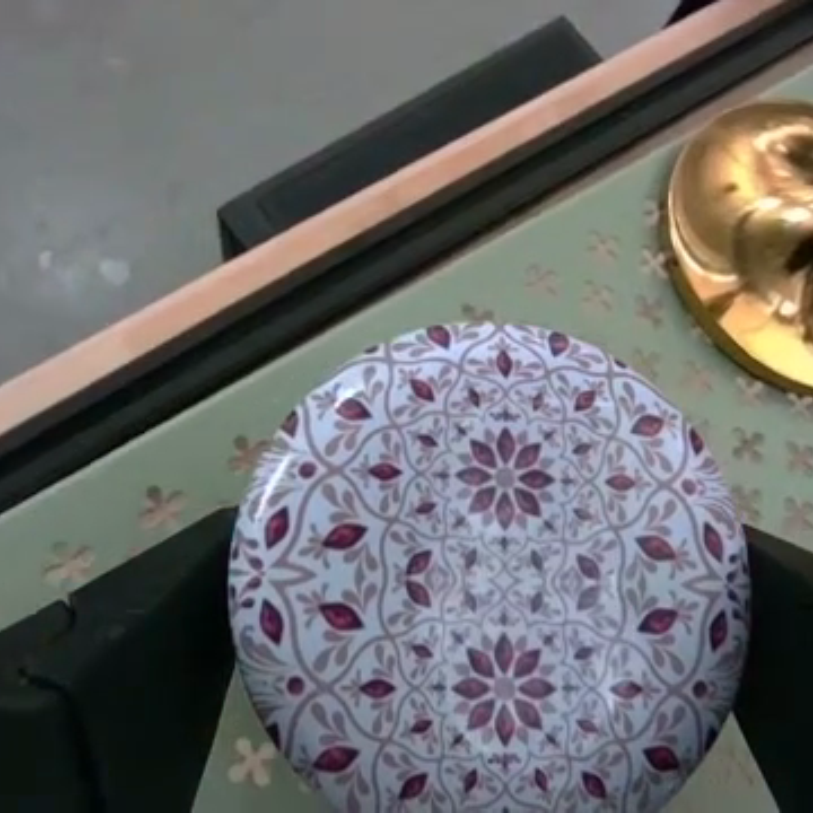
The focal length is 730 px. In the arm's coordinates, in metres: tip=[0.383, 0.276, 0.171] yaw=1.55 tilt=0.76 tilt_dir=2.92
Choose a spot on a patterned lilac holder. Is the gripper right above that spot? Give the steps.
Patterned lilac holder: pixel (491, 588)
Spot straight below the gripper: (471, 541)
Error right in the picture ≈ -0.006 m, ignoring height (the point only appears right of the landing spot because of the viewpoint)
Error up in the picture ≈ -0.011 m
Picture right, in the arm's axes = (cos(yaw), sin(yaw)) = (cos(1.55), sin(1.55)) = (0.021, 1.000)
Picture up, in the arm's axes = (-sin(yaw), cos(yaw)) = (-1.000, 0.021)
Move = error right · picture right + error up · picture up = -0.006 · (0.021, 1.000) + (-0.011) · (-1.000, 0.021) = (0.011, -0.006) m
Target = tip + move = (0.383, 0.276) + (0.011, -0.006) = (0.394, 0.270) m
Distance to move = √(0.011² + (-0.006)²) = 0.013 m
Lined up (within 0.02 m)? 0.013 < 0.02, so yes
